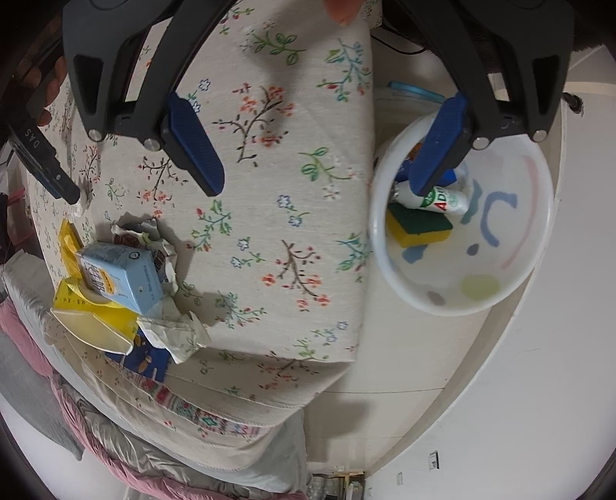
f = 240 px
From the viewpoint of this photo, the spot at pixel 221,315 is 21.1 cm away.
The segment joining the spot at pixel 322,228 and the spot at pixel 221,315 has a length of 13.2 cm.
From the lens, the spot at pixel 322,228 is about 16.0 cm away.
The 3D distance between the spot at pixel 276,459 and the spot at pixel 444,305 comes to 41.3 cm.
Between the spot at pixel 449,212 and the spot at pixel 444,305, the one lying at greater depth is the spot at pixel 449,212.
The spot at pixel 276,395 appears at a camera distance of 20.0 cm.
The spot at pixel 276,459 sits 32.5 cm from the camera.
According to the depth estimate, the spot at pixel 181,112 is 6.1 cm from the camera.
